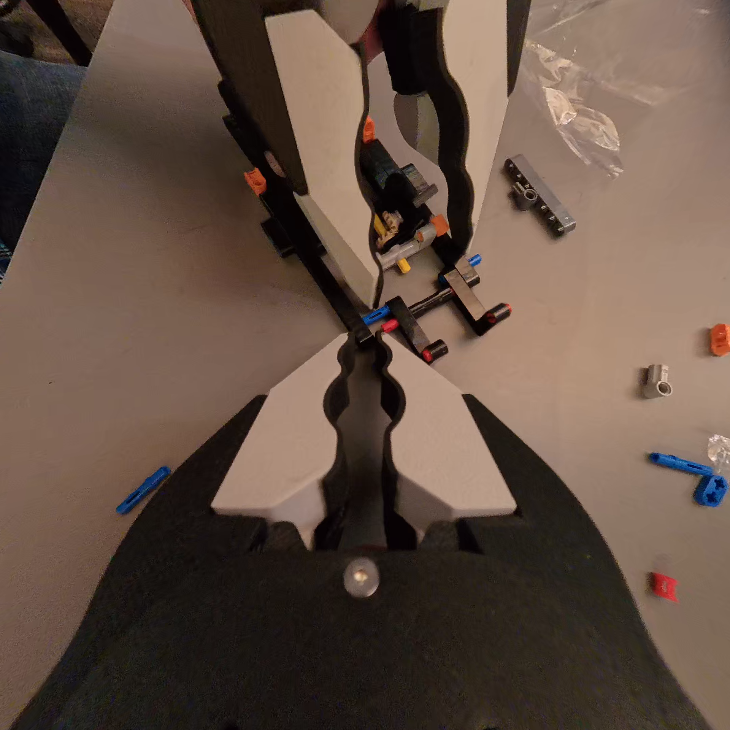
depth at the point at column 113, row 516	13 cm
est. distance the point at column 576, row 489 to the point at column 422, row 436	11 cm
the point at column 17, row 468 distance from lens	14 cm
